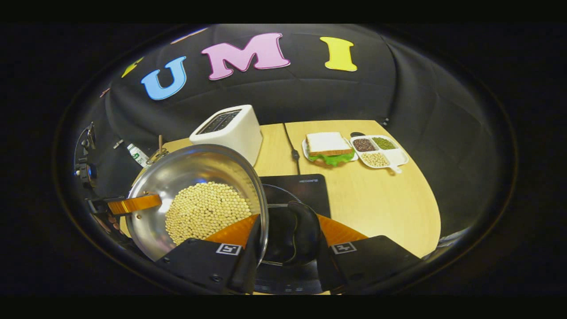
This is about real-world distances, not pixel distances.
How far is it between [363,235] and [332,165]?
259 millimetres

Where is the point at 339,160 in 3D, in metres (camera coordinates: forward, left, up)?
(0.302, -0.134, 0.026)

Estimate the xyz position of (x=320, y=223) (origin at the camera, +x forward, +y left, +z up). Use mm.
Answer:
(111, -34, -55)

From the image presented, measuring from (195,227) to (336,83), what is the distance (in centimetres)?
71.3

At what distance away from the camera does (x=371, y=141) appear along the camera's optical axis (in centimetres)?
35.6

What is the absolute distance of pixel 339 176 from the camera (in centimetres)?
29.0

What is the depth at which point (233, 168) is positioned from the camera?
189mm

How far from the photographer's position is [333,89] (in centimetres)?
46.1

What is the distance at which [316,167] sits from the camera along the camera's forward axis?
0.322 metres

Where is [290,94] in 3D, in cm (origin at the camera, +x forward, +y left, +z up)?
(49.7, -2.8, 37.9)

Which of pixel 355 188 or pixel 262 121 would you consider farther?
pixel 262 121

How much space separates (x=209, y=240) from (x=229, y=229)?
25 mm

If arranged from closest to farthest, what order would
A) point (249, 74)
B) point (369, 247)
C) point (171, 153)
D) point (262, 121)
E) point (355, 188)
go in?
point (369, 247) < point (171, 153) < point (355, 188) < point (249, 74) < point (262, 121)

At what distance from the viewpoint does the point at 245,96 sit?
1.631 feet

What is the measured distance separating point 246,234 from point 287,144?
343 millimetres

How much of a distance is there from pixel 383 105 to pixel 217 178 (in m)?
0.844

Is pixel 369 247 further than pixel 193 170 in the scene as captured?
No

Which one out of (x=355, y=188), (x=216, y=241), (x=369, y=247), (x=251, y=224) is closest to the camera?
(x=369, y=247)

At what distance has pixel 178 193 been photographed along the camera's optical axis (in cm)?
19.9

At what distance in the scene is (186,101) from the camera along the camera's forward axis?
444mm

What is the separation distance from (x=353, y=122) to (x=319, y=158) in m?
0.322

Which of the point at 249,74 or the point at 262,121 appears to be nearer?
the point at 249,74

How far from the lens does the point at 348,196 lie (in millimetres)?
248
